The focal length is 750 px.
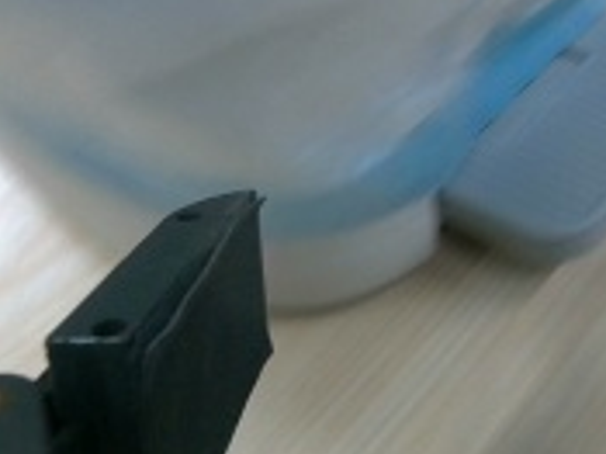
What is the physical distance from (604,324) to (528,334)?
0.018m

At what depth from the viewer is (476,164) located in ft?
0.527

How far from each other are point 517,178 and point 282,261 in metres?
0.054

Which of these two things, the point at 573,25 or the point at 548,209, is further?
the point at 573,25

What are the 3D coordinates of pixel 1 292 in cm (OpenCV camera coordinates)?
(-7.4, 1.6, 20.9)

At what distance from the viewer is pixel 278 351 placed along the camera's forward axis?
180mm

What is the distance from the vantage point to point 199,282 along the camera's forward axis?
79 millimetres

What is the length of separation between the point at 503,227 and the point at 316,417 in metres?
0.058

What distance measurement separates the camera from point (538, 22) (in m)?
0.157

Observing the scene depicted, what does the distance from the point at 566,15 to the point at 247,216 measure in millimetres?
111

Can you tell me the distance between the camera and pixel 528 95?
6.63 inches

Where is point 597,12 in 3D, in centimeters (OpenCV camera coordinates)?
(7.3, -5.4, 17.5)

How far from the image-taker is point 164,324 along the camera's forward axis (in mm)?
73

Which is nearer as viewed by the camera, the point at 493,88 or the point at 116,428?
the point at 116,428

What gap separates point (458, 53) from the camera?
131 mm

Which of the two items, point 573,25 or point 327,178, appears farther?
point 573,25

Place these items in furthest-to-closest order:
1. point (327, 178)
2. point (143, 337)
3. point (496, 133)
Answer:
point (496, 133) > point (327, 178) > point (143, 337)

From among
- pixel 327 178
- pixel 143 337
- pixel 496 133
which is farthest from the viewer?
pixel 496 133

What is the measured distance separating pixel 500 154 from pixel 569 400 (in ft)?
0.181

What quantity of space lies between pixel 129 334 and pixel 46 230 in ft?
0.522

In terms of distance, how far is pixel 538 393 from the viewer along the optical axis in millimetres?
158

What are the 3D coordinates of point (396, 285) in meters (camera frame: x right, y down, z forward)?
(0.023, 0.014, 0.182)

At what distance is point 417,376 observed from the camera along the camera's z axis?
0.550 ft
